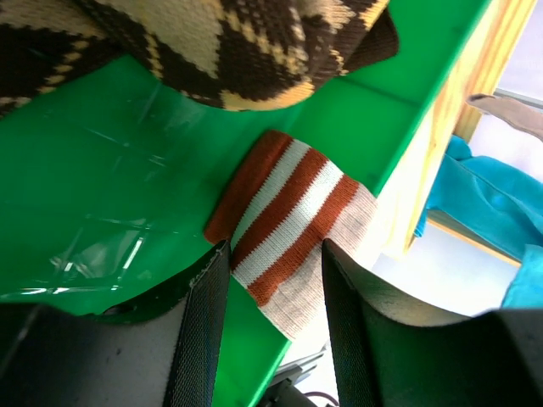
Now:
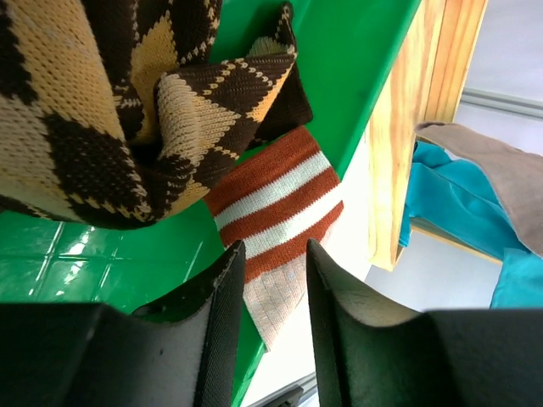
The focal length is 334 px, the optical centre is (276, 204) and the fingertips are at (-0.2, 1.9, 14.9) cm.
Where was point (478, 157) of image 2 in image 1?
[539, 132]
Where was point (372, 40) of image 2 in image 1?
out of view
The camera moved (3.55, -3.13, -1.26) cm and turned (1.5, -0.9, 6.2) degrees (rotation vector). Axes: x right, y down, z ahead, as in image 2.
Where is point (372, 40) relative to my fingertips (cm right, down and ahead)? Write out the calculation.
Same point in image 1: out of view, so can't triangulate
Estimated depth ≈ 17.7 cm
Right of the camera = (x − centre x) × depth / focal length = (372 − 276) × 17.7 / 334 = 5.1 cm
Down from the camera = (y − centre y) × depth / focal length = (40 − 204) × 17.7 / 334 = -8.7 cm
From the fingertips = (right, down, depth) − fingertips = (5.1, -8.7, 17.7) − (-0.2, 1.9, 14.9) = (5.3, -10.6, 2.8) cm
Between the fingers? no
